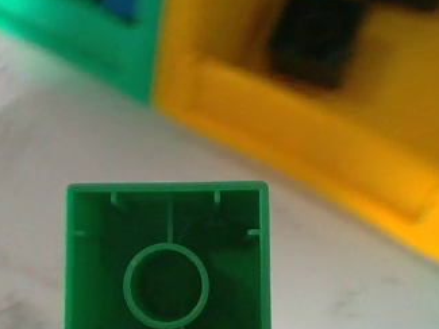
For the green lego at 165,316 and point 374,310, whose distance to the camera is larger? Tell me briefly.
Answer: I'd go with point 374,310.
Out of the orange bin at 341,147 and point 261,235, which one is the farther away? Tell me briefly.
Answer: The orange bin at 341,147 lies farther out.
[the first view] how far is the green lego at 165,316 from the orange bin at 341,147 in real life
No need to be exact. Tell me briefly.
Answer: Straight line: 11 cm.
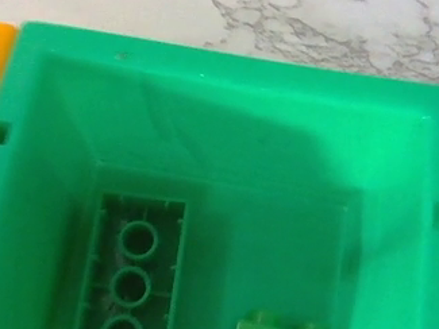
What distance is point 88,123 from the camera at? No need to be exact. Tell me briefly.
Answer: Roughly 17 cm from the viewpoint.
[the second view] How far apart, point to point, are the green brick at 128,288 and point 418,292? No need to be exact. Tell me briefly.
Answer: 10 cm
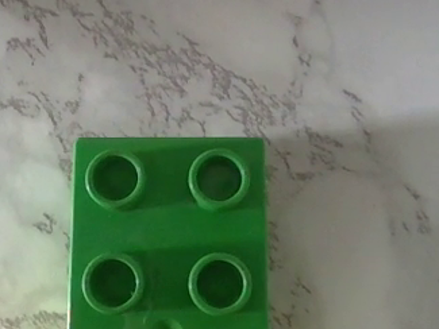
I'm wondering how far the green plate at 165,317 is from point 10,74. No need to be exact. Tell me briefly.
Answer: Just about 6 cm.
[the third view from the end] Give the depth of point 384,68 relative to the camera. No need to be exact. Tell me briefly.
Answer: Around 23 cm.
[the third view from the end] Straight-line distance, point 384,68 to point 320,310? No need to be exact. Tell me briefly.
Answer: Looks like 10 cm.
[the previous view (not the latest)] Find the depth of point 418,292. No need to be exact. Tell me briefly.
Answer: Roughly 12 cm from the viewpoint.
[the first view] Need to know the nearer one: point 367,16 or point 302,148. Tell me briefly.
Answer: Looks like point 302,148.
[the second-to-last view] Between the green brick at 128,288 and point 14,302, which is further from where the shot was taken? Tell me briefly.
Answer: The green brick at 128,288 is farther.
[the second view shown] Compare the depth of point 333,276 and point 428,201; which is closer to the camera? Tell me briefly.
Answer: Point 428,201 is the nearer one.
